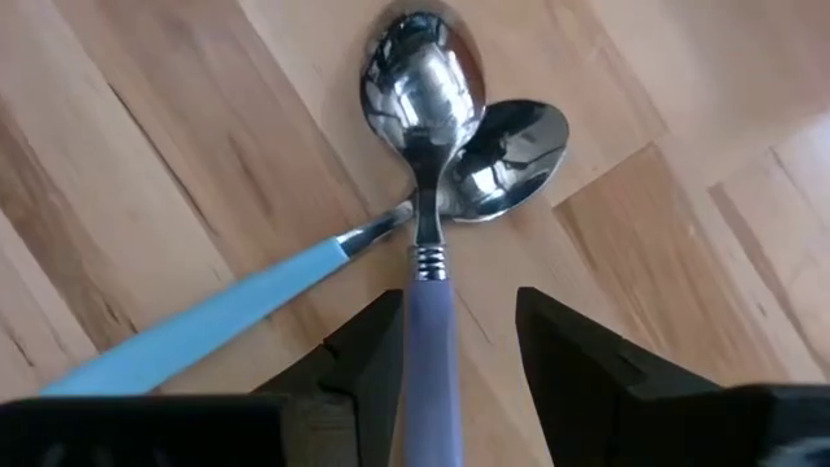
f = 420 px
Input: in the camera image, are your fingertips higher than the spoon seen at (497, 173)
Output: no
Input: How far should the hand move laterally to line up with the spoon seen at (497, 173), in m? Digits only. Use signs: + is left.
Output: -0.010
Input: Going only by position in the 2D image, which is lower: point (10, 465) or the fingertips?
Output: point (10, 465)
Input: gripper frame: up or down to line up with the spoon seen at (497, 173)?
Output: up
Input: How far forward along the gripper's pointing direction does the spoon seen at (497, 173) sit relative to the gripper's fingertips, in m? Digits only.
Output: 0.018
